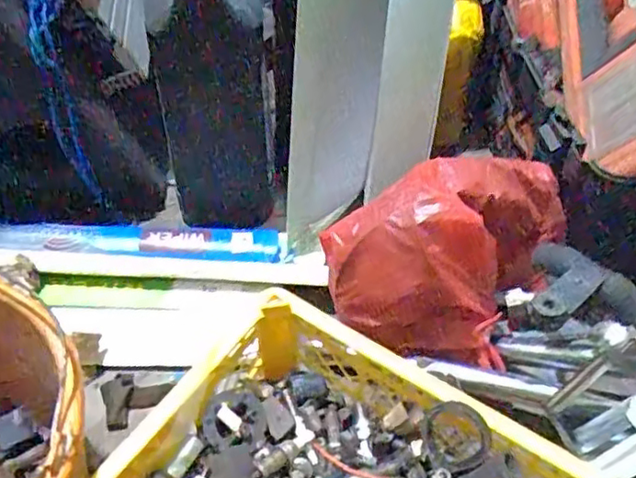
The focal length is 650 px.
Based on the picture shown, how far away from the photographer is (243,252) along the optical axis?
684 mm

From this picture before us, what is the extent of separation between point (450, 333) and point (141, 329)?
1.005 feet

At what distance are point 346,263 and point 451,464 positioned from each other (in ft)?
0.635

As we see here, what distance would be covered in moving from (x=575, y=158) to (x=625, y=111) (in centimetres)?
7.5

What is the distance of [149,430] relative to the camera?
47.0 cm

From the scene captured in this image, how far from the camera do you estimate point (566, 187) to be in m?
0.569

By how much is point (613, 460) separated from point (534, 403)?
120 millimetres

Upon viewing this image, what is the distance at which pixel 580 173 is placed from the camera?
1.850ft

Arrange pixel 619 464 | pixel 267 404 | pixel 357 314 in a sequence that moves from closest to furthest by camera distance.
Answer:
pixel 619 464, pixel 267 404, pixel 357 314

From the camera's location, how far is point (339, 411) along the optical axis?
0.557 m

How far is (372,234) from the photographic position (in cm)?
57.1

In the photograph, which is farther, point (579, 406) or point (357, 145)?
point (357, 145)

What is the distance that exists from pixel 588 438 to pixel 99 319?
0.473m

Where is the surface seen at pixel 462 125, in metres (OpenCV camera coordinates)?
(0.181, -0.142, 0.818)

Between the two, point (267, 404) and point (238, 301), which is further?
point (238, 301)

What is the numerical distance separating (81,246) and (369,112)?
33.7 cm

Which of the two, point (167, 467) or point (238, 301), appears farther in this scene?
point (238, 301)

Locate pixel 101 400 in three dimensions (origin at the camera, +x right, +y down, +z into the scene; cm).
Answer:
(-20.3, 15.2, 61.5)

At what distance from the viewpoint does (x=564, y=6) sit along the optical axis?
734 mm

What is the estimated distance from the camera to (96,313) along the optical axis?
2.214 feet

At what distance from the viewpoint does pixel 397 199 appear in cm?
56.5

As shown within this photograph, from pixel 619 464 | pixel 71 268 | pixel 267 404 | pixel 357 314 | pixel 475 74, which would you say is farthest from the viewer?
pixel 475 74

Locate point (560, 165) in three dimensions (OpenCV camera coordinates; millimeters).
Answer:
(214, -65, 579)
